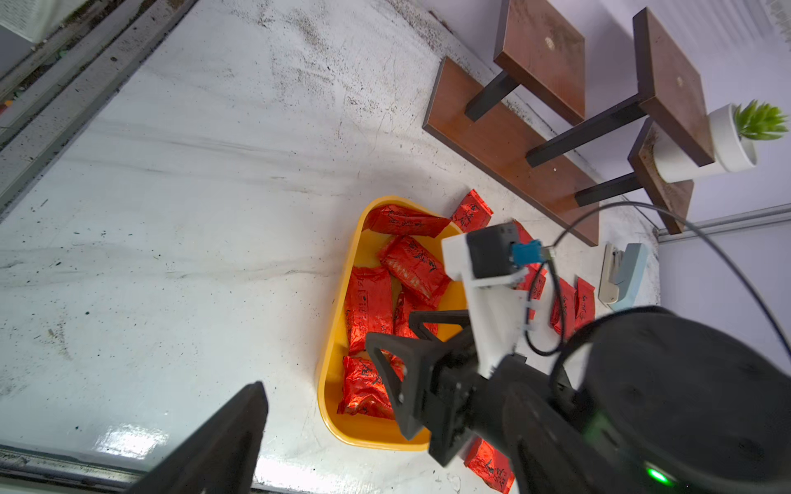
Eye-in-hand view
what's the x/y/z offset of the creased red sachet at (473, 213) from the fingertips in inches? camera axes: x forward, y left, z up (13.6, -5.3, 3.7)
